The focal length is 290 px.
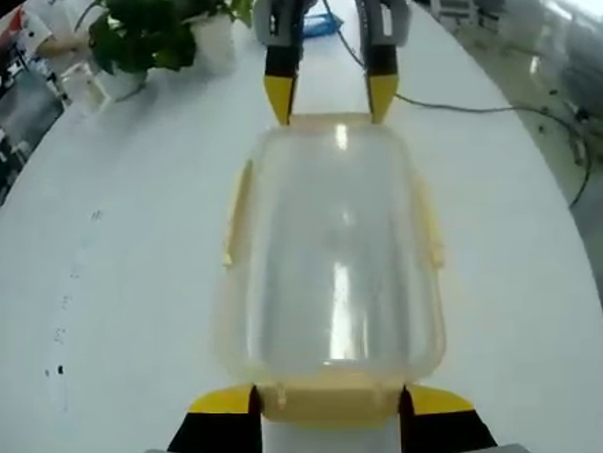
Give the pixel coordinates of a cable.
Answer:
(479,111)

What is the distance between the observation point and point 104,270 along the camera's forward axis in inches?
10.80

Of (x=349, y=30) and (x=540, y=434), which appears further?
(x=349, y=30)

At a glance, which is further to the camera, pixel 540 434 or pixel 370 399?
pixel 540 434

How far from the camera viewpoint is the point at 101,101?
56.0 centimetres

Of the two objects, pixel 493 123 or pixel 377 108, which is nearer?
pixel 377 108

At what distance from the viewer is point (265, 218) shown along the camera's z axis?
0.210 metres

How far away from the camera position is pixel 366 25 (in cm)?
15.3

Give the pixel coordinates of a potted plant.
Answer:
(163, 18)

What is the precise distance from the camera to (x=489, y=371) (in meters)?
0.166

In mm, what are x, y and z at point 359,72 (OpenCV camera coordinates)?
(87, -249, 414)

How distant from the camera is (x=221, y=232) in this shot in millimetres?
275

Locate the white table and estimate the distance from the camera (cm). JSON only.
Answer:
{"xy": [87, 265], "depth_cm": 28.4}

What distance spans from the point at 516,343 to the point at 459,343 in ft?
0.180

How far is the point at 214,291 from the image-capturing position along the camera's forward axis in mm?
241

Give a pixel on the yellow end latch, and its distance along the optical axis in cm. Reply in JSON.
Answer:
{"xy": [329, 405], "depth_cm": 9.9}

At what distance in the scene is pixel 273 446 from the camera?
0.163 m

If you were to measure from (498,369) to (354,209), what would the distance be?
0.172 meters

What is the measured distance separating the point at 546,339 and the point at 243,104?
46.8 cm

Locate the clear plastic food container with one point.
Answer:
(333, 265)

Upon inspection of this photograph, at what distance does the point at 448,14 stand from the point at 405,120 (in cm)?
337.7

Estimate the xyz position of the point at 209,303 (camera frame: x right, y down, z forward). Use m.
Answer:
(-0.080, 0.065, 0.235)
